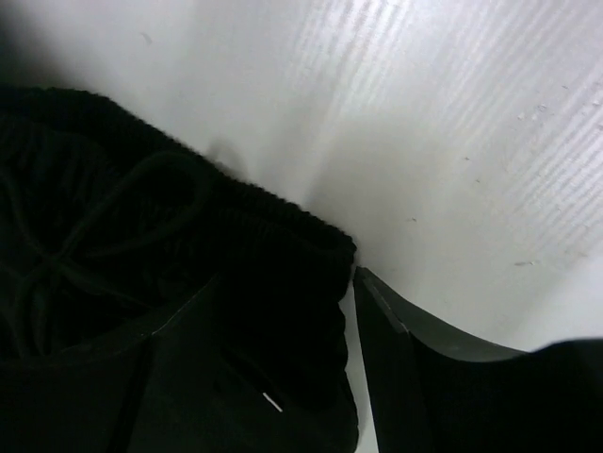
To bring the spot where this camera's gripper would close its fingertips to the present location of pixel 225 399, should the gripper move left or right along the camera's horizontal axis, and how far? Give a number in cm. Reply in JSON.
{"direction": "left", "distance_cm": 2.4}

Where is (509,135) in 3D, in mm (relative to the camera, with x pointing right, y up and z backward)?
(63, 29, -113)

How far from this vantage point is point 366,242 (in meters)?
0.14

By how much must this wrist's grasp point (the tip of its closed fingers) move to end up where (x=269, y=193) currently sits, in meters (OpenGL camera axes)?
(-0.008, 0.033, 0.000)

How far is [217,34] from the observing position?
0.426ft

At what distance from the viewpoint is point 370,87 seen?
0.396ft

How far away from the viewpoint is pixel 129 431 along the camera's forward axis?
6.8 cm

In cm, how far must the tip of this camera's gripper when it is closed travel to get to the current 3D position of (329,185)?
4.0

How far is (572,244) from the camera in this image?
120mm

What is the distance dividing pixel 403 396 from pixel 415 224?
0.235 ft

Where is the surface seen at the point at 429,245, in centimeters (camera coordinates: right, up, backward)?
(4.6, -0.6, -13.7)

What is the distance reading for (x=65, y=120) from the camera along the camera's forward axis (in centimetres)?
14.5

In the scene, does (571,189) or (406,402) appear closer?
(406,402)

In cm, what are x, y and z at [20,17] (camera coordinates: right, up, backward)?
(-11.8, 8.8, -15.4)

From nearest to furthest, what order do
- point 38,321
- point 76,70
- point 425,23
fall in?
point 425,23 < point 38,321 < point 76,70

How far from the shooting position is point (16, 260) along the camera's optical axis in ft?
0.44

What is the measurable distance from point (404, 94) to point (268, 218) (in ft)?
0.21

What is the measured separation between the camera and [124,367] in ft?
0.21

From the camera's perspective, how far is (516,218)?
0.12 m

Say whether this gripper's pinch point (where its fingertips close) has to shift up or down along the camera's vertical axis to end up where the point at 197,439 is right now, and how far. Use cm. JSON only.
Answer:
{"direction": "down", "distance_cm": 4.2}

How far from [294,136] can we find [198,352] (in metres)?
0.08

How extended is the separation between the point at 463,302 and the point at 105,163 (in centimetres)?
14.5

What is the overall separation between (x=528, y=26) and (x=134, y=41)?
134mm

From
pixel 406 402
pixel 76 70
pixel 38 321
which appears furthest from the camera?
pixel 76 70

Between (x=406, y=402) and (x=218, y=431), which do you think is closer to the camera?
(x=406, y=402)

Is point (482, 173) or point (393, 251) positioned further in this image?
point (393, 251)

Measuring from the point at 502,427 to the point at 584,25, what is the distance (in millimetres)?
106
